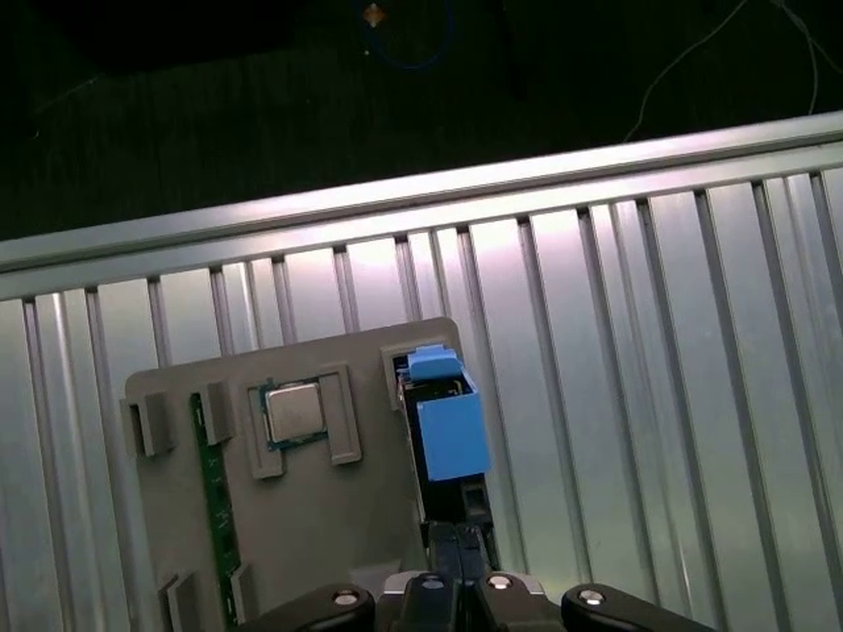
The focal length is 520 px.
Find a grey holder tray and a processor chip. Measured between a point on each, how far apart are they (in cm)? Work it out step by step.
Grey holder tray: pixel (329, 527), depth ≈ 31.1 cm
Processor chip: pixel (293, 411), depth ≈ 30.4 cm
Difference in the image plane ≈ 7.3 cm
Depth difference = 31.1 - 30.4 = 0.7 cm
Straight-line distance = √(difference in the image plane² + depth difference²) = √(7.3² + 0.7²) = 7.3 cm
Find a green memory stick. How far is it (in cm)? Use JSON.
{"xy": [216, 494], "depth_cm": 29.4}
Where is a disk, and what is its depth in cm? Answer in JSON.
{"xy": [448, 436], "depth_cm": 16.8}
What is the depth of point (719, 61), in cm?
118.8
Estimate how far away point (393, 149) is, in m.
1.136
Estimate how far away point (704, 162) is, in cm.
34.0
